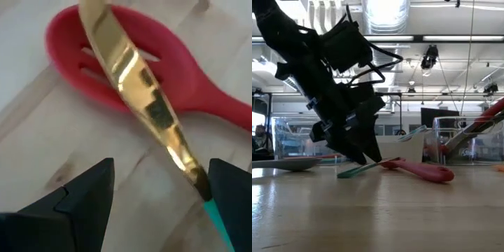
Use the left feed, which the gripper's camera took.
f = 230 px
Centering the tool tip on the red slotted spoon near (232,111) calls for a sideways translation of 38 mm to the right.
The arm's lateral step to align the jaws with the gold knife near (140,83) is 11 mm to the left.
From the hand camera's perspective, the red slotted spoon near (232,111) is offset from the gripper centerline by 22 mm up.
